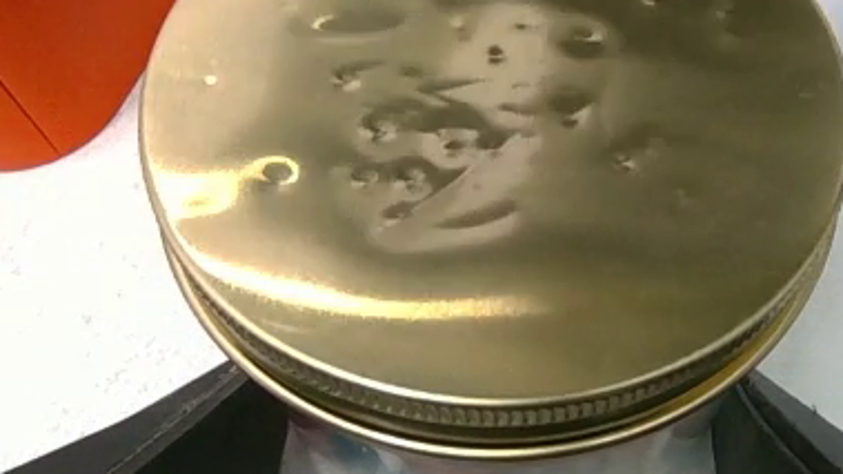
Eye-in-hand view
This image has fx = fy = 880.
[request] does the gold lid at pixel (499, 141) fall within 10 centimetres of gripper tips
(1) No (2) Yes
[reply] 2
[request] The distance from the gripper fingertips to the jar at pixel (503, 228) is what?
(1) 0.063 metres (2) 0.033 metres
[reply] 1
